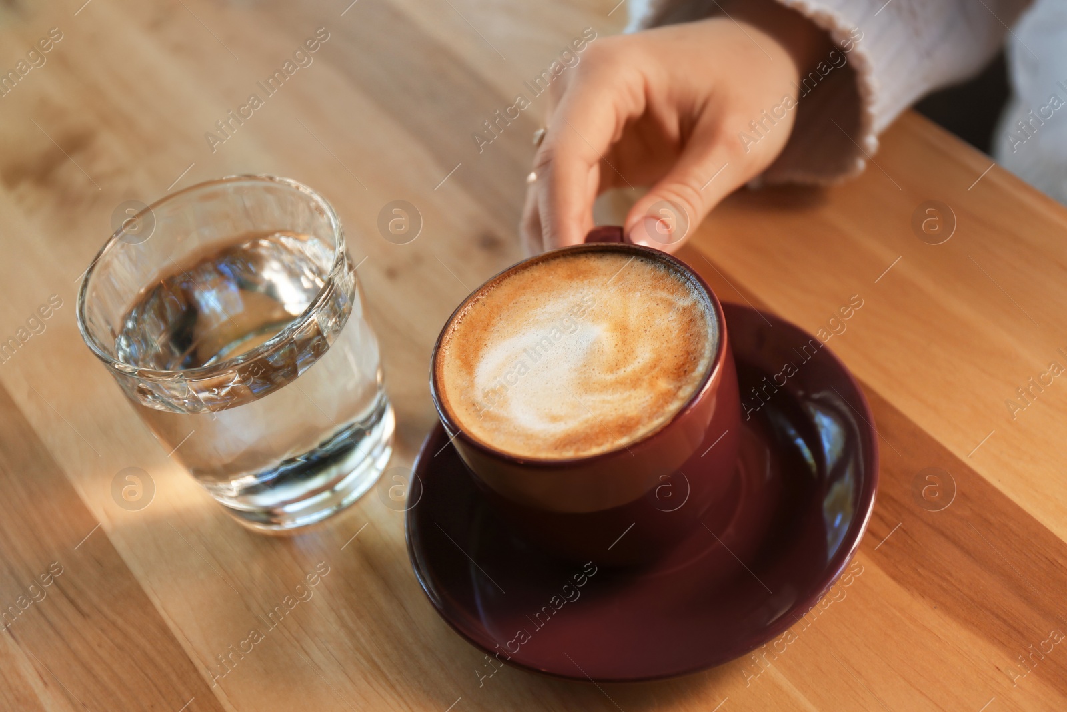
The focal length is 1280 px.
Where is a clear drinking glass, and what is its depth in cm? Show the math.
Position in the image: (245, 346)
Endpoints: (165, 199), (334, 509)
Span in pixels = √((334 - 165)² + (509 - 199)²) = 353 px
Physical span ≈ 11.9 cm
Depth = focal length · physical span / span in pixels = 1280 · 11.9 / 353 = 43.2 cm
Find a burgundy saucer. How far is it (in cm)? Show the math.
Position in the image: (704, 569)
Endpoints: (455, 626), (877, 450)
Span in pixels = √((877 - 455)² + (626 - 450)²) = 457 px
Physical span ≈ 13.8 cm
Depth = focal length · physical span / span in pixels = 1280 · 13.8 / 457 = 38.7 cm
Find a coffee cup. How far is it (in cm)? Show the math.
Position in the image: (593, 400)
Endpoints: (529, 259), (664, 554)
Span in pixels = √((664 - 529)² + (554 - 259)²) = 324 px
Physical span ≈ 9.4 cm
Depth = focal length · physical span / span in pixels = 1280 · 9.4 / 324 = 37.1 cm
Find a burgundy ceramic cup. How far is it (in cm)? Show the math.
Position in the image: (625, 475)
Endpoints: (501, 514), (737, 405)
Span in pixels = √((737 - 501)² + (514 - 405)²) = 260 px
Physical span ≈ 7.4 cm
Depth = focal length · physical span / span in pixels = 1280 · 7.4 / 260 = 36.4 cm
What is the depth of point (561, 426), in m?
0.359
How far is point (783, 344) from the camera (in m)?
0.422
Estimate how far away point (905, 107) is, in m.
0.510
